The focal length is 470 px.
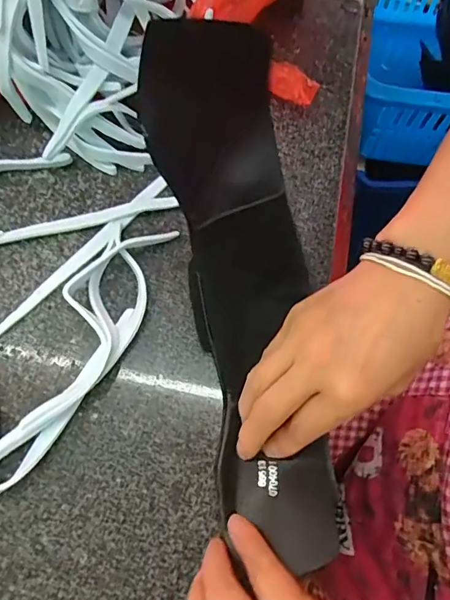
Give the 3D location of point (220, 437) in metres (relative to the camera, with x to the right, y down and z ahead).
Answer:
(-0.003, 0.089, 0.303)

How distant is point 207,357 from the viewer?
1.053 ft

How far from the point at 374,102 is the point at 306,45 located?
0.611 feet

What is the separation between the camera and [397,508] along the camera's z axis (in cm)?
35.5

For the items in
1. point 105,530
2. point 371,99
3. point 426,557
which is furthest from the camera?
point 371,99

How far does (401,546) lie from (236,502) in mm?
152

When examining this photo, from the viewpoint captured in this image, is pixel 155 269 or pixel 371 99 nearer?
pixel 155 269

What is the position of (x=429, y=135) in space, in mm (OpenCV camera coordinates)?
(285, -229, 654)

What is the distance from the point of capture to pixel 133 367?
1.049ft

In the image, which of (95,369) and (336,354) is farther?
(95,369)

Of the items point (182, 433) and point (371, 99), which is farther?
point (371, 99)

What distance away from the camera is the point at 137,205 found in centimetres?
35.3

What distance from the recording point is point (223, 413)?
308 mm

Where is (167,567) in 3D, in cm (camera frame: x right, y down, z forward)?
(-3.4, 15.8, 27.8)

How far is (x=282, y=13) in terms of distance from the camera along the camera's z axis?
43.0cm

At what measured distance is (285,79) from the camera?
37.5 cm

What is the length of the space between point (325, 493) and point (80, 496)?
0.150 meters

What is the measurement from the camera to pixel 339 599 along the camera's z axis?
0.406 m

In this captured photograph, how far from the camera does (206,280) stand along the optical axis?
0.986 feet

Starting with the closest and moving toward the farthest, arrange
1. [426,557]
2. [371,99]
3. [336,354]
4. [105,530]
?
[336,354] < [105,530] < [426,557] < [371,99]

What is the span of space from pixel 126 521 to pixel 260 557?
0.088 metres

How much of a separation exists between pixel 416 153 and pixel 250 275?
1.725ft

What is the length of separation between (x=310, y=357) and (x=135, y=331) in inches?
5.18
